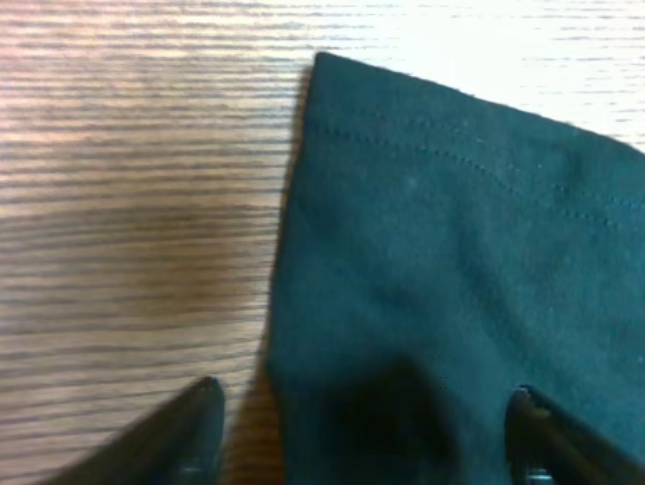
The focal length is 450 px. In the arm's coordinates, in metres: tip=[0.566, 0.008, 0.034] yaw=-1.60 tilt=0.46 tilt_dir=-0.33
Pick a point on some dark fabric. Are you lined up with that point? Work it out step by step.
Dark fabric: pixel (510, 255)
Spot straight below the gripper: (347, 357)
Offset right in the picture ≈ 0.048 m
Offset up in the picture ≈ 0.029 m
Picture right, in the arm's axes = (cos(yaw), sin(yaw)) = (cos(-1.60), sin(-1.60)) = (-0.029, -1.000)
Picture up, in the arm's axes = (-sin(yaw), cos(yaw)) = (1.000, -0.029)
Move = offset right * picture right + offset up * picture up = 0.048 * (-0.029, -1.000) + 0.029 * (1.000, -0.029) = (0.028, -0.049) m
New position = tip + move = (0.566, 0.008) + (0.028, -0.049) = (0.594, -0.041) m
Distance to move = sqrt(0.028^2 + (-0.049)^2) = 0.056 m
Lined up (within 0.02 m)? 0.056 >= 0.02, so no
